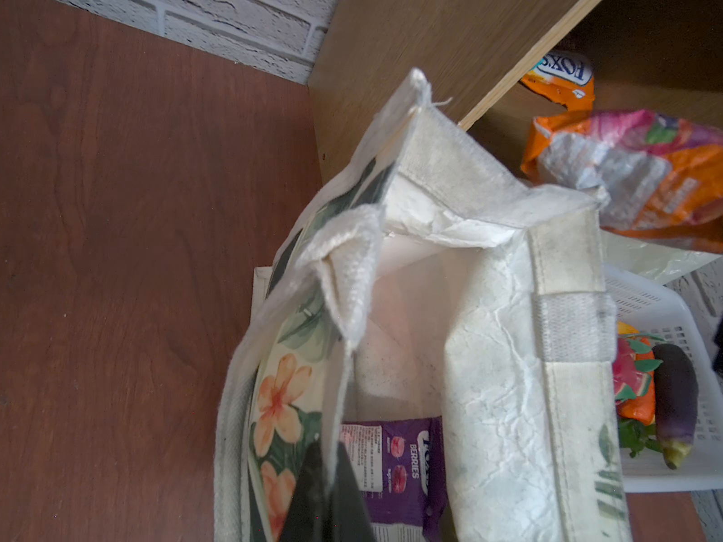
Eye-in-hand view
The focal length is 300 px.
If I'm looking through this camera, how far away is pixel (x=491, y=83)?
19.9cm
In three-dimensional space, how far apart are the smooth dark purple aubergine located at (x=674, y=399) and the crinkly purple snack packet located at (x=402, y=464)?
51.3cm
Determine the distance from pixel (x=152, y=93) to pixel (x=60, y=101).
8.8cm
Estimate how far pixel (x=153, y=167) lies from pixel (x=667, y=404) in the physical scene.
74.6cm
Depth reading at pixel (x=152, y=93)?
33.4cm
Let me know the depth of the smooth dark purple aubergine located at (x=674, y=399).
49.4cm
